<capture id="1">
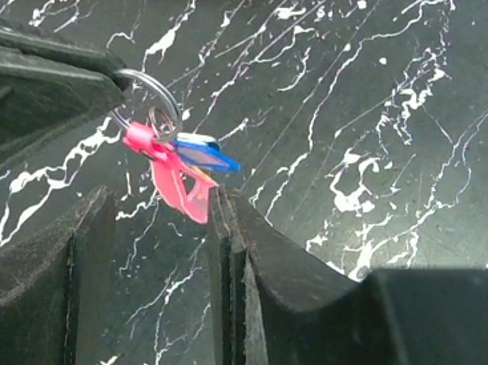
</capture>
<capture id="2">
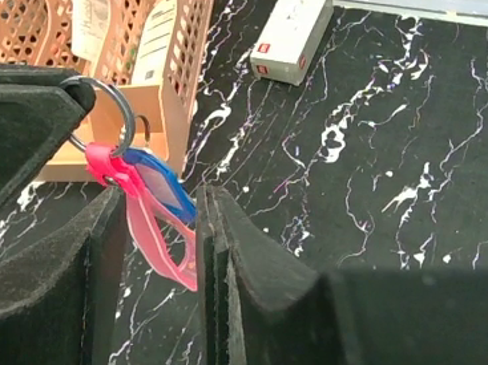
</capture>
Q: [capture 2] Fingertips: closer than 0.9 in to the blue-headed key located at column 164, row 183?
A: Nope.
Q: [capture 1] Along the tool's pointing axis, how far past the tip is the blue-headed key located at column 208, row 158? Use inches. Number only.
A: 1.2
